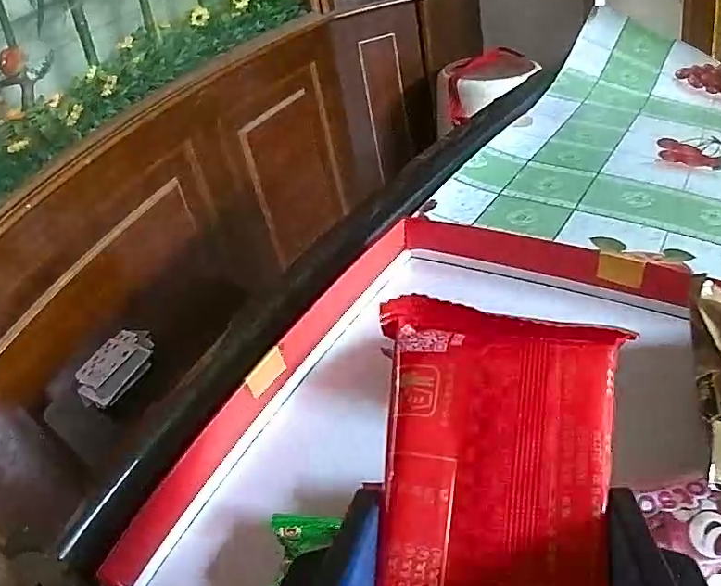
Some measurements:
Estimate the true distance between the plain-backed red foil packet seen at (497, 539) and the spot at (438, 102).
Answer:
That's roughly 140.4 centimeters.
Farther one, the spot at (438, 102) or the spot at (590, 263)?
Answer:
I think the spot at (438, 102).
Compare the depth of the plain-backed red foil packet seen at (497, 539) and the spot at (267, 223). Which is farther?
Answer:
Looks like the spot at (267, 223).
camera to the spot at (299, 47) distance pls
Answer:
Maybe 121.5 centimeters.
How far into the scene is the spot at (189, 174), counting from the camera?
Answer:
Roughly 104.4 centimeters.
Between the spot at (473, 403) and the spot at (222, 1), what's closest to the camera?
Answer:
The spot at (473, 403).
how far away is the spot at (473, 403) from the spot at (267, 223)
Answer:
Around 117.8 centimeters.
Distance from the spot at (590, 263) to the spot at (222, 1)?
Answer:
Approximately 109.5 centimeters.
